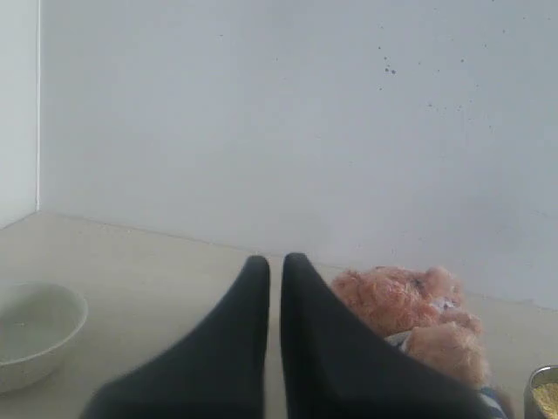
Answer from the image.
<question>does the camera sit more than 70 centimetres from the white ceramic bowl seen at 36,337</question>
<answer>no</answer>
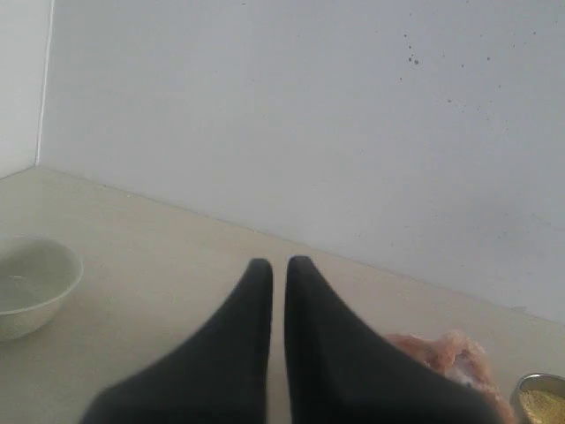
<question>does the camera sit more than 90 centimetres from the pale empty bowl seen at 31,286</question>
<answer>no</answer>
